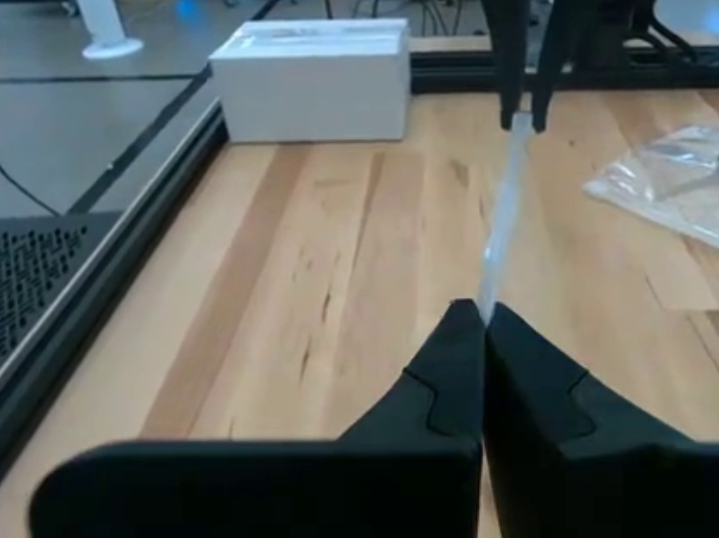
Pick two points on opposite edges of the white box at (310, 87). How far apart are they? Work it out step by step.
Real size ~ 11.3 cm
Edges: (309, 22), (311, 141)
Size in the image = sqrt((311 - 309)**2 + (141 - 22)**2) = 119 px
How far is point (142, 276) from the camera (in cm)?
36.2
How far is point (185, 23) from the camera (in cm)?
348.3
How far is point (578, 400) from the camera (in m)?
0.066
